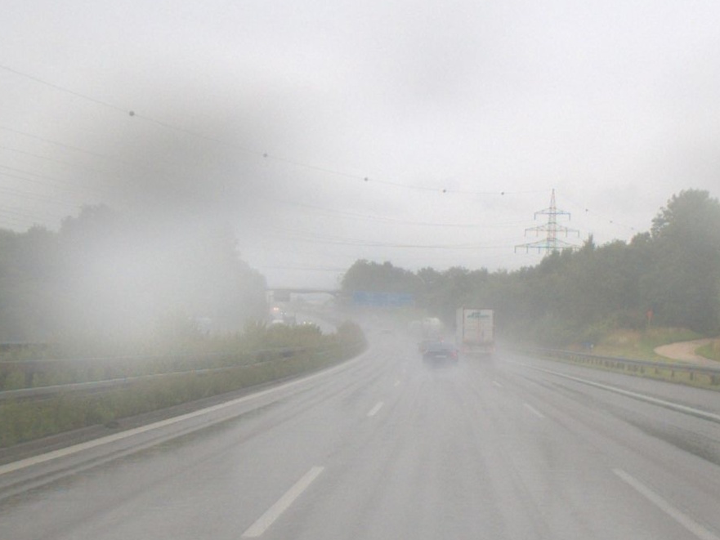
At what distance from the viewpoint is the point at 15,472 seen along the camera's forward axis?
1596cm

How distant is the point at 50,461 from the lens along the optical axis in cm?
1743

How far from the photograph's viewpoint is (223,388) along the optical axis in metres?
36.5

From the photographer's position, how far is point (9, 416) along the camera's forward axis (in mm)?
19161

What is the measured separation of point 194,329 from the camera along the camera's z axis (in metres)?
44.5

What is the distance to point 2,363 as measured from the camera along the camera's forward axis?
24074 millimetres

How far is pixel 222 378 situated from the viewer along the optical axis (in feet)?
120

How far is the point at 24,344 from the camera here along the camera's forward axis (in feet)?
93.0

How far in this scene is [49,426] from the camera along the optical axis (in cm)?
2081

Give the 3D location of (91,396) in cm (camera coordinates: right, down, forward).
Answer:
(-457, 209, 2313)

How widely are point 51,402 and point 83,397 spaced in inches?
59.0

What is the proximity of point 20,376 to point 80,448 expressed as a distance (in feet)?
7.37

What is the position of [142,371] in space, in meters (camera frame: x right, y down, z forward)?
(-4.69, 2.11, 29.14)

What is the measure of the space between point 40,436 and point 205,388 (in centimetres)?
1402

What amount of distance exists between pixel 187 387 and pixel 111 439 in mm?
10355

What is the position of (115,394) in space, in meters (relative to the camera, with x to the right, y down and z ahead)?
(-4.56, 2.23, 25.28)
